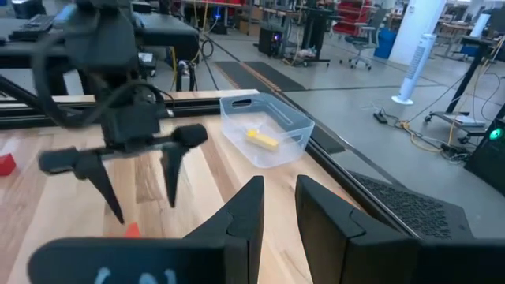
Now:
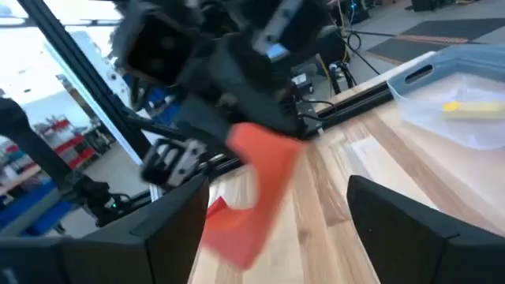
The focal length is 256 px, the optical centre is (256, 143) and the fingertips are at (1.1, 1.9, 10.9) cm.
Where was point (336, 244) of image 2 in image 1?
[140, 218]
